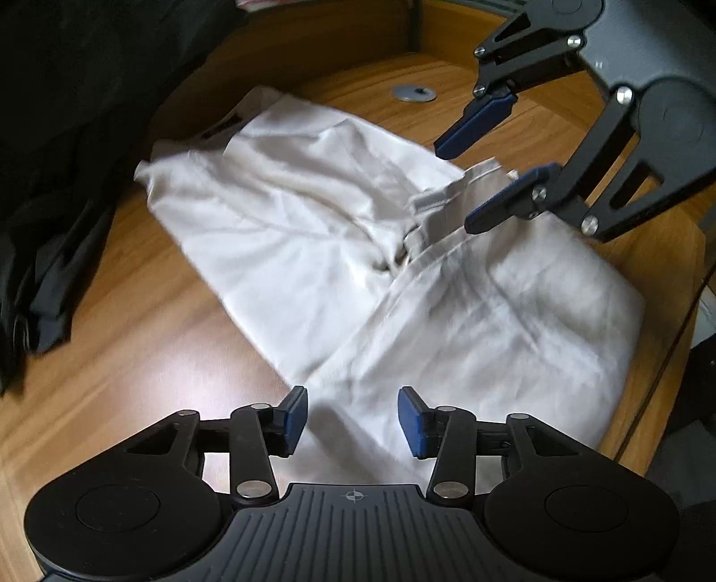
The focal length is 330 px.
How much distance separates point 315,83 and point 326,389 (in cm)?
46.3

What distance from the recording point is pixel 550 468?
2.39 inches

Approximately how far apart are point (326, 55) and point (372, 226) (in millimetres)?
395

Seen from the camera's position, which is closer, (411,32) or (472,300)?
(472,300)

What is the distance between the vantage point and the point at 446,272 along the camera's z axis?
0.672ft

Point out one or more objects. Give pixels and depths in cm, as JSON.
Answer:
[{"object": "metal grommet", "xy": [413, 93], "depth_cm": 39.9}, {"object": "crumpled white garment", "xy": [313, 233], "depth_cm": 24.5}, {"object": "wooden table", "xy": [134, 358], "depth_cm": 21.8}]

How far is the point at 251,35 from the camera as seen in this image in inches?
12.72

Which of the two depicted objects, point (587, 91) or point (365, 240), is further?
point (587, 91)

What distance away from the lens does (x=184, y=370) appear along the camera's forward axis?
0.21 meters

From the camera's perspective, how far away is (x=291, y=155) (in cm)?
28.8

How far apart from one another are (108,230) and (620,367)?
1.600ft

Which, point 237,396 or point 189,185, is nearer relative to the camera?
point 237,396

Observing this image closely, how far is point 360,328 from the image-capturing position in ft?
0.66

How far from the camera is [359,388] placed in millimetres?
183

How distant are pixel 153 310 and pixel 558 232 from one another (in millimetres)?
334

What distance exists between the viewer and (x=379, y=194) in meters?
0.27

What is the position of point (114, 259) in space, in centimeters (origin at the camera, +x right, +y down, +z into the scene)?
(-24.5, -4.8, 26.9)

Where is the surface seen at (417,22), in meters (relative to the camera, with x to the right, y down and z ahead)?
(0.105, -0.514, 0.436)
